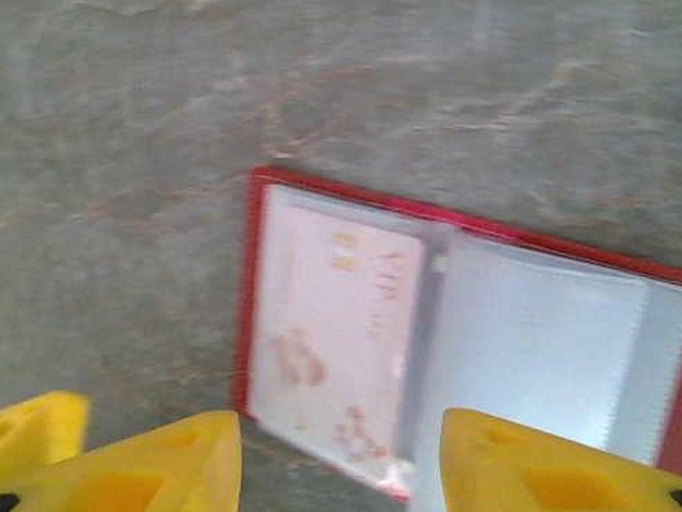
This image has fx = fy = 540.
[request] Which is at a greater distance from the camera, point <403, 266> or point <122, 64>?
[reply] That's point <122, 64>.
[request] the depth at point <67, 251>?
[reply] Around 29.7 cm.
[request] Now determine: point <620, 241> or point <40, 197>, which is farther from the camera?
[reply] Point <40, 197>, by depth.
[request] Please compute the straight-line distance between point <620, 241> and point <562, 166>.
[reply] About 2.4 cm.
